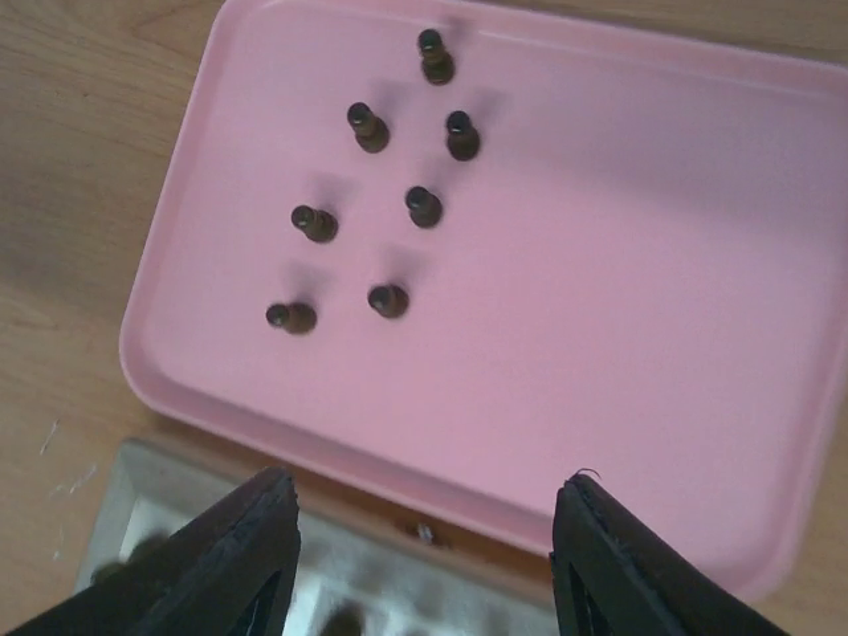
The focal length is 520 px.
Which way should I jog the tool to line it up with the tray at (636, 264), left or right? Right.
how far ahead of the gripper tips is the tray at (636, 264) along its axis 14.1 centimetres.
